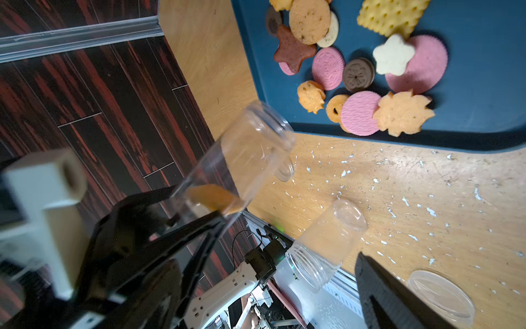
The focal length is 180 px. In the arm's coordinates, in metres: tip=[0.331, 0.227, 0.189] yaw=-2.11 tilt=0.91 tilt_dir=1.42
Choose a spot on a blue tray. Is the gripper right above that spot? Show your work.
Blue tray: pixel (477, 104)
Spot straight below the gripper: (405, 134)
Gap right in the image ≈ 0.028 m
Gap up in the image ≈ 0.037 m
Image right, in the arm's axes = (cos(yaw), sin(yaw)) = (cos(-2.11), sin(-2.11)) = (-0.513, -0.858)
Image up, in the arm's axes = (-sin(yaw), cos(yaw)) = (0.858, -0.513)
Move = gap right · image right + gap up · image up = 0.028 · (-0.513, -0.858) + 0.037 · (0.858, -0.513) = (0.017, -0.043) m
Goal = tip + move = (0.331, 0.227) + (0.017, -0.043) = (0.348, 0.184) m
Distance to move = √(0.017² + (-0.043)²) = 0.046 m
Lined up (within 0.02 m)? 0.046 ≥ 0.02, so no
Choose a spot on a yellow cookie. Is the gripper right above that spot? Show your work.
Yellow cookie: pixel (335, 104)
Spot straight below the gripper: (405, 134)
Gap right in the image ≈ -0.079 m
Gap up in the image ≈ -0.004 m
Image right, in the arm's axes = (cos(yaw), sin(yaw)) = (cos(-2.11), sin(-2.11)) = (-0.513, -0.858)
Image up, in the arm's axes = (-sin(yaw), cos(yaw)) = (0.858, -0.513)
Move = gap right · image right + gap up · image up = -0.079 · (-0.513, -0.858) + (-0.004) · (0.858, -0.513) = (0.037, 0.070) m
Goal = tip + move = (0.331, 0.227) + (0.037, 0.070) = (0.368, 0.297) m
Distance to move = √(0.037² + 0.070²) = 0.079 m
Lined up (within 0.02 m)? 0.079 ≥ 0.02, so no
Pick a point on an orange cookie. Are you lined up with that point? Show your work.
Orange cookie: pixel (311, 95)
Spot straight below the gripper: (405, 134)
Gap right in the image ≈ -0.110 m
Gap up in the image ≈ -0.002 m
Image right, in the arm's axes = (cos(yaw), sin(yaw)) = (cos(-2.11), sin(-2.11)) = (-0.513, -0.858)
Image up, in the arm's axes = (-sin(yaw), cos(yaw)) = (0.858, -0.513)
Move = gap right · image right + gap up · image up = -0.110 · (-0.513, -0.858) + (-0.002) · (0.858, -0.513) = (0.055, 0.095) m
Goal = tip + move = (0.331, 0.227) + (0.055, 0.095) = (0.386, 0.322) m
Distance to move = √(0.055² + 0.095²) = 0.110 m
Lined up (within 0.02 m)? 0.110 ≥ 0.02, so no
